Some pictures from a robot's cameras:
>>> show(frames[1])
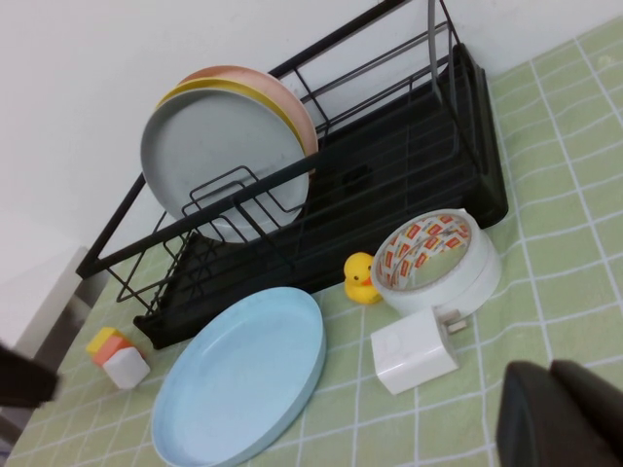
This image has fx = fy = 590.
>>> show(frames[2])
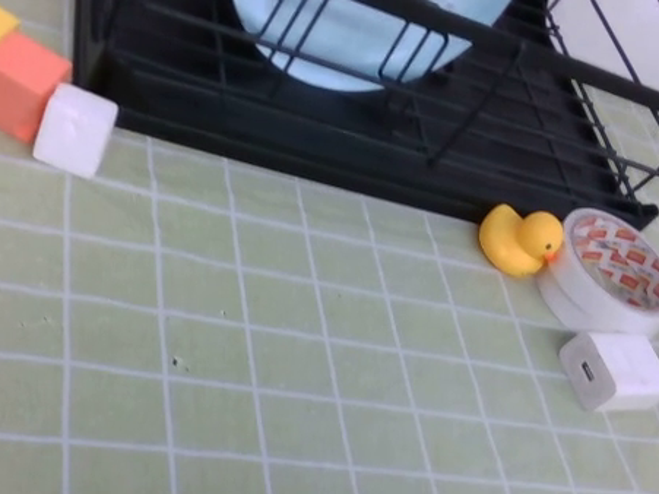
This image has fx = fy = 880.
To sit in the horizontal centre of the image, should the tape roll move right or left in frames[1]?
left
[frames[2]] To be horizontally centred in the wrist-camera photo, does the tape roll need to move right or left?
left
